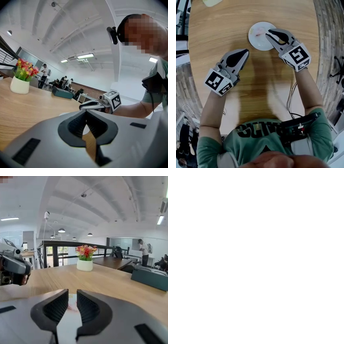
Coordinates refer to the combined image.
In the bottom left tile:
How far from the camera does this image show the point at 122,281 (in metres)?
0.32

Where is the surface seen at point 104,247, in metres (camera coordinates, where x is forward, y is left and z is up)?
(1.634, -0.554, 0.329)

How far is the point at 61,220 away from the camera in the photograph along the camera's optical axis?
459.6cm

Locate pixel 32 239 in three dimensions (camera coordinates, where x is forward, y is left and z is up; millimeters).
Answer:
(3774, 4198, 1777)

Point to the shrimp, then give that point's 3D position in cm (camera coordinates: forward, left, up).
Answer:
(72, 306), at (14.2, 2.7, -13.1)

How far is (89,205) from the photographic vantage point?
3182mm

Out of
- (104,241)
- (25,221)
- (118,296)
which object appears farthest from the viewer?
(104,241)

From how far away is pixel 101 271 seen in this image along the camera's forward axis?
0.45m

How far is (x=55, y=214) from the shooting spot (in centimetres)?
356.2

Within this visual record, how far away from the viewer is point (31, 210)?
2.36 metres

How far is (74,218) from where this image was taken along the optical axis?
4661 mm

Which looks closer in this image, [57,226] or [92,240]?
[57,226]

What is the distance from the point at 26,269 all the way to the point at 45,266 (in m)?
0.72

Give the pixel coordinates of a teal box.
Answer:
[152,276]

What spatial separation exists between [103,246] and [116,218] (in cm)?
488.4

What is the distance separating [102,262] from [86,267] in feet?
1.61

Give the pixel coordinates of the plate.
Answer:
[66,328]

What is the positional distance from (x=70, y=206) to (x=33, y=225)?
3.12m

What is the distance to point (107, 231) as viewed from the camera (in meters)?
5.89

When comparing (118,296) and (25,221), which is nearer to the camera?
(118,296)
